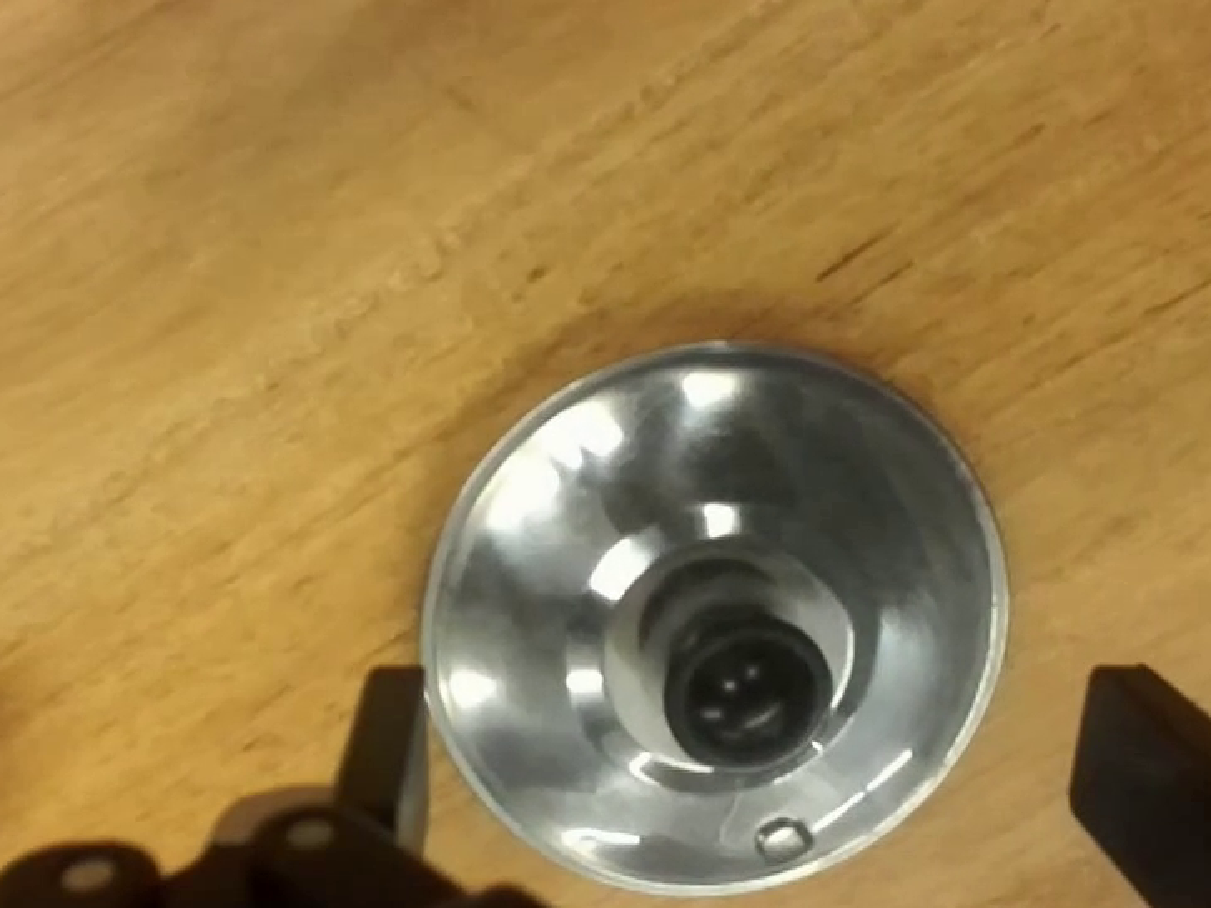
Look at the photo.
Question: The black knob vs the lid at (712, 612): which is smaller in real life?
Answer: The black knob.

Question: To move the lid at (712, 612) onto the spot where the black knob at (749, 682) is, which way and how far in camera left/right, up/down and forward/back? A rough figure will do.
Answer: Right: 0 centimeters, down: 1 centimeter, back: 0 centimeters.

